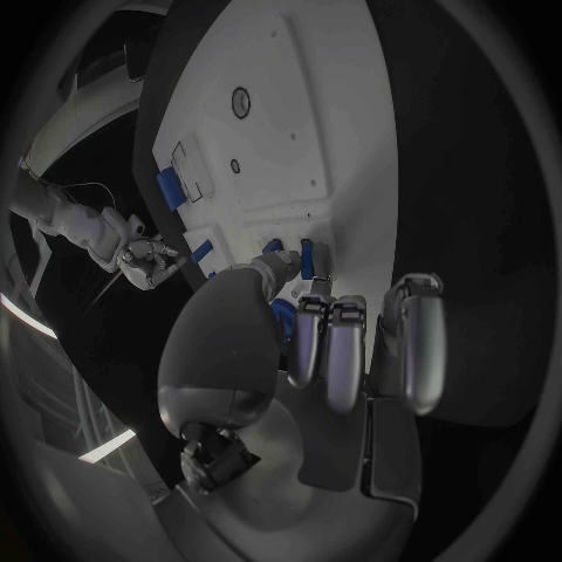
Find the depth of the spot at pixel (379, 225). 10.2 centimetres
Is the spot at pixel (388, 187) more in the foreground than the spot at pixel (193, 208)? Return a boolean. true
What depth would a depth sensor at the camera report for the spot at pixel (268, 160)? 11.5 centimetres
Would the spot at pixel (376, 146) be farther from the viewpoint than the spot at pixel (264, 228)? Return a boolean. false
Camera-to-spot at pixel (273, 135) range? 10.0 centimetres
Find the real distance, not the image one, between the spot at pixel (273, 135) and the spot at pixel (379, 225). 9.7 centimetres
